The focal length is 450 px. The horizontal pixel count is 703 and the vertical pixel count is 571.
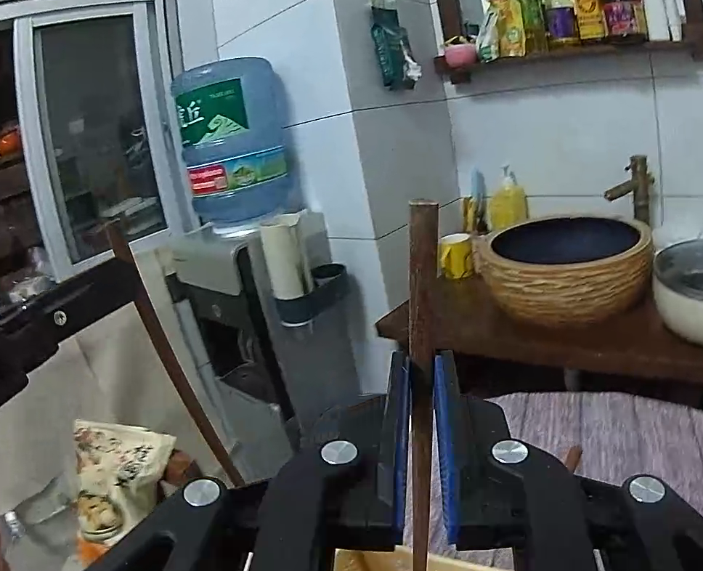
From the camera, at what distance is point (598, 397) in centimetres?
58.7

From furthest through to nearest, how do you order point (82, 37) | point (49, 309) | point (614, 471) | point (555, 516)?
point (82, 37), point (614, 471), point (49, 309), point (555, 516)

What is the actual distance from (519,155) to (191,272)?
91.9cm

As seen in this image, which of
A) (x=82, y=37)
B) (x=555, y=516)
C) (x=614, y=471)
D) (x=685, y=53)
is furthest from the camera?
(x=82, y=37)

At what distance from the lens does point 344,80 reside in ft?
2.993

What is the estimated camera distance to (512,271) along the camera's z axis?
796 mm

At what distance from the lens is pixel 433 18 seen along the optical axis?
3.612 feet

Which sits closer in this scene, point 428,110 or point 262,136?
point 262,136

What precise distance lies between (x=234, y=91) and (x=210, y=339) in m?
0.658

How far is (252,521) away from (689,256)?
86.8 cm

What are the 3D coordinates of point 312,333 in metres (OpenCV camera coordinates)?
(-0.093, 0.112, 1.051)

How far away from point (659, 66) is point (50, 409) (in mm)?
1711

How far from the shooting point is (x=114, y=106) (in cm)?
104.7

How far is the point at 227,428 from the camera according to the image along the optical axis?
4.378ft

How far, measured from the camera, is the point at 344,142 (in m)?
0.978

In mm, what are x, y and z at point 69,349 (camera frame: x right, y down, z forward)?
(-723, 173, 966)

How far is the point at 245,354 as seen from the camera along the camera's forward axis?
111.0 cm

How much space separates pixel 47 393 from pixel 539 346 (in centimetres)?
114.8

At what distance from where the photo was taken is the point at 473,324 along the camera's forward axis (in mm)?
925

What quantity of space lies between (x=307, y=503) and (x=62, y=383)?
3.841 ft

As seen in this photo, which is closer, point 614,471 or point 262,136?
point 614,471

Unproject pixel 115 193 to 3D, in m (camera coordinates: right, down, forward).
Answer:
(-0.664, -0.235, 1.099)
